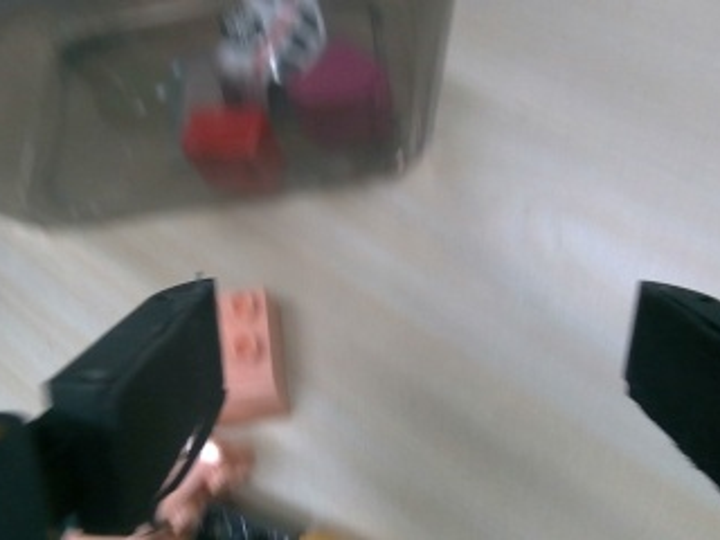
what is distance of the salmon brick to the camera
Give it in centimetres.
17.4 centimeters

Looking at the picture, what's the actual width of the red block? Give it in centimetres.
3.7 centimeters

Give the depth of the red block relative to the camera. Give it in centimetres.
18.8 centimeters

In the actual world, the salmon brick at column 255, row 352 is how far from the red block at column 232, row 147? Give it in centimetres.
7.9 centimeters

